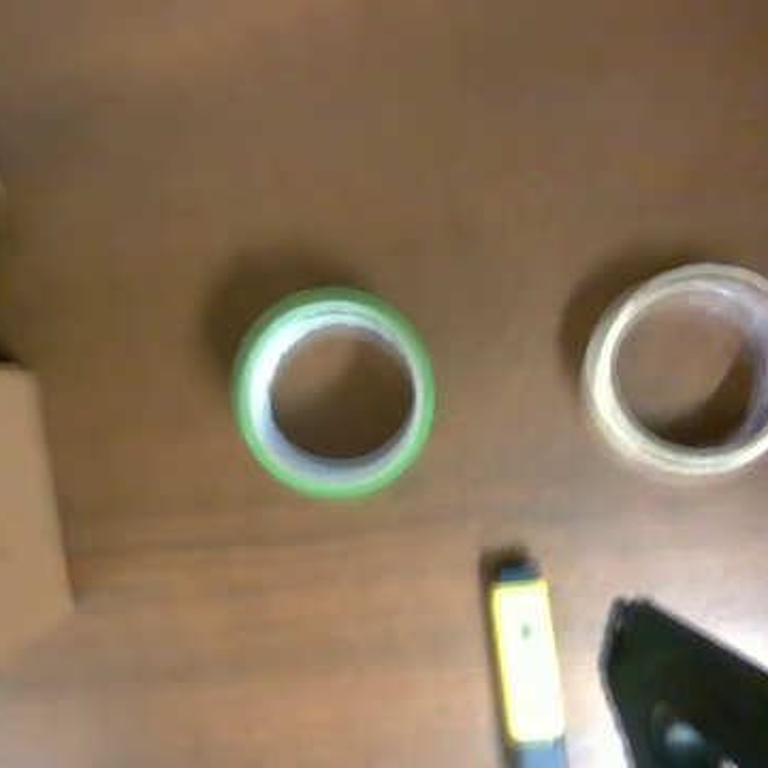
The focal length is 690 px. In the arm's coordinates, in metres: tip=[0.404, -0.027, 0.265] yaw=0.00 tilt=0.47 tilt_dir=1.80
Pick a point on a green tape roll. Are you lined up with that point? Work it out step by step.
Green tape roll: pixel (323, 310)
Spot straight below the gripper: (353, 461)
Offset right in the image ≈ -0.013 m
Offset up in the image ≈ 0.075 m
Image right, in the arm's axes = (cos(yaw), sin(yaw)) = (cos(0.00), sin(0.00)) = (1.000, 0.000)
Image up, in the arm's axes = (-sin(yaw), cos(yaw)) = (0.000, 1.000)
Move = offset right * image right + offset up * image up = -0.013 * (1.000, 0.000) + 0.075 * (0.000, 1.000) = (-0.013, 0.075) m
New position = tip + move = (0.404, -0.027) + (-0.013, 0.075) = (0.391, 0.048) m
Distance to move = sqrt((-0.013)^2 + 0.075^2) = 0.076 m
Lined up (within 0.02 m)? 0.076 >= 0.02, so no
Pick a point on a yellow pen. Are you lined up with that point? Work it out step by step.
Yellow pen: pixel (521, 611)
Spot straight below the gripper: (353, 461)
Offset right in the image ≈ 0.083 m
Offset up in the image ≈ -0.071 m
Image right, in the arm's axes = (cos(yaw), sin(yaw)) = (cos(0.00), sin(0.00)) = (1.000, 0.000)
Image up, in the arm's axes = (-sin(yaw), cos(yaw)) = (0.000, 1.000)
Move = offset right * image right + offset up * image up = 0.083 * (1.000, 0.000) + (-0.071) * (0.000, 1.000) = (0.083, -0.071) m
New position = tip + move = (0.404, -0.027) + (0.083, -0.071) = (0.487, -0.098) m
Distance to move = sqrt(0.083^2 + (-0.071)^2) = 0.109 m
Lined up (within 0.02 m)? 0.109 >= 0.02, so no
